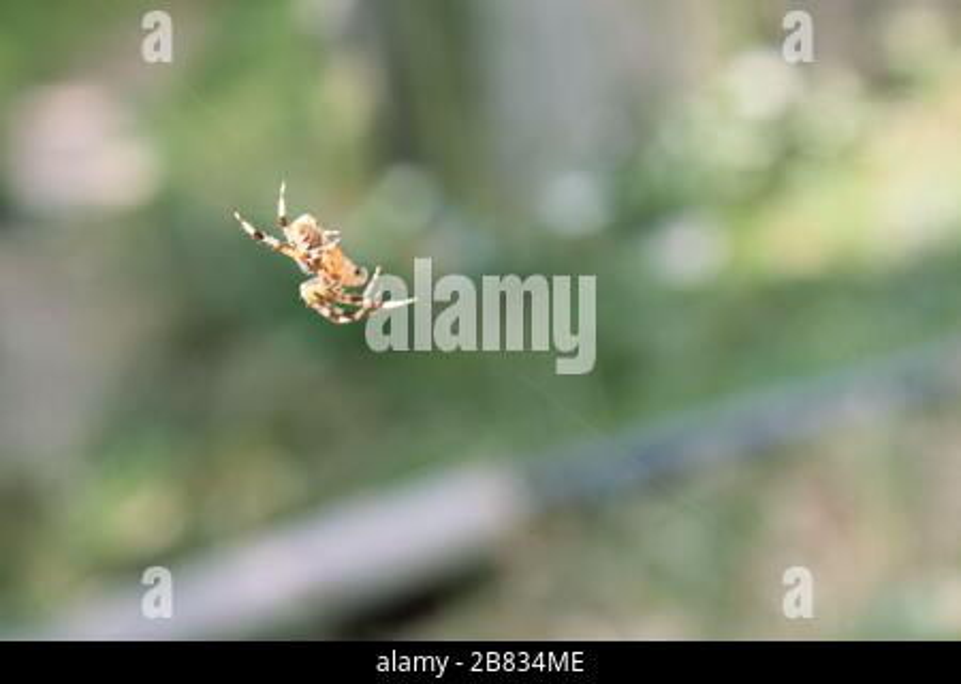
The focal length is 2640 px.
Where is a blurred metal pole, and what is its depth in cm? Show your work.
Location: (317, 565)
Endpoints: (26, 638), (522, 501)
Apparent size = √((522 - 26)² + (638 - 501)²) = 515 px
Real size ≈ 22.0 cm
Distance from the camera = focal length · real size / apparent size = 2640 · 22.0 / 515 = 112.8 cm
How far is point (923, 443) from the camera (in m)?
1.162
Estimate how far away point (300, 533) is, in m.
1.147
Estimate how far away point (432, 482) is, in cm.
118.0
